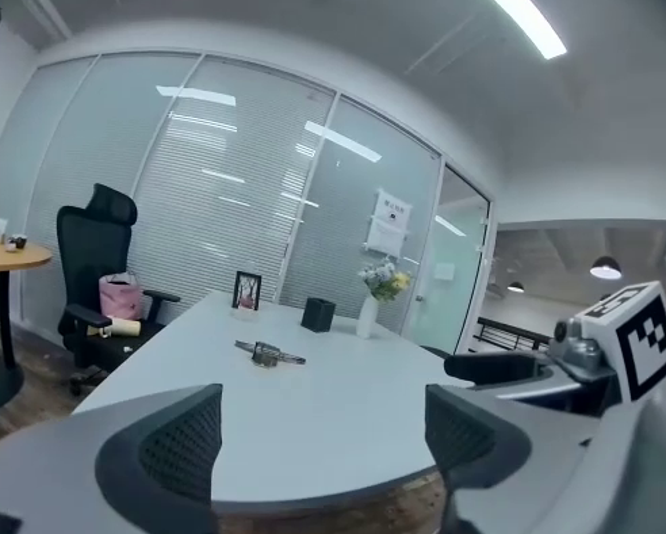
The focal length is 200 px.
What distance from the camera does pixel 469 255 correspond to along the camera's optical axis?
206.4 centimetres

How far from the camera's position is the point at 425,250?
1706 mm

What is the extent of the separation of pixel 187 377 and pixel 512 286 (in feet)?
15.33

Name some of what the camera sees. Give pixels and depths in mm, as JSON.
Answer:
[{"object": "small dark clip", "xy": [270, 351], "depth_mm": 400}]

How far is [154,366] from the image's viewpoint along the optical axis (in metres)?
0.25

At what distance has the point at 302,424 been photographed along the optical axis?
0.24 meters

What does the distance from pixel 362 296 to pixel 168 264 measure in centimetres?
132.7

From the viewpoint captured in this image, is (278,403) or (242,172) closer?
(278,403)

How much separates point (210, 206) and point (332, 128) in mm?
1014

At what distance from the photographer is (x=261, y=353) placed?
0.39m

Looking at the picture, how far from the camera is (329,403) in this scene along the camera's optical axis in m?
0.31

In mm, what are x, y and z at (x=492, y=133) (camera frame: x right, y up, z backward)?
(2034, 1774, -2060)

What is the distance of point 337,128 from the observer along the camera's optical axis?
1.40m

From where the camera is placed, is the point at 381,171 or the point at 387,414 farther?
the point at 381,171

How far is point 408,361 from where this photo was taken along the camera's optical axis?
650mm

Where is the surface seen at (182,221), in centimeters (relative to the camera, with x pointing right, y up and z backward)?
(-91.0, 29.7, -107.4)

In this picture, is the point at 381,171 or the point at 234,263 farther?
the point at 381,171

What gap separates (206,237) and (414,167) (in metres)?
1.71
